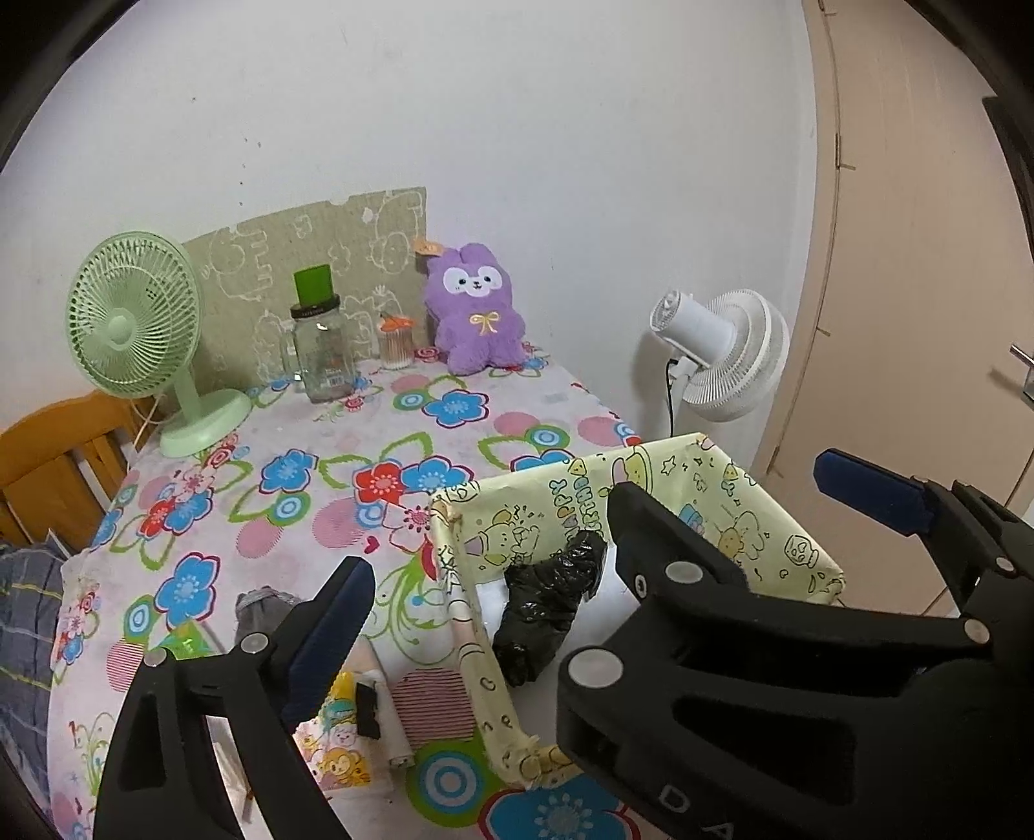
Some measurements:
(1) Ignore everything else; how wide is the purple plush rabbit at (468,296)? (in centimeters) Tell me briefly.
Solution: Around 11.4 cm across.
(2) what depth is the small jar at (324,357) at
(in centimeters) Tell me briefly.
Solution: I'd estimate 47.8 cm.
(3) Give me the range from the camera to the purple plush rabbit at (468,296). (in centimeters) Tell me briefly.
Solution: Maybe 54.8 cm.
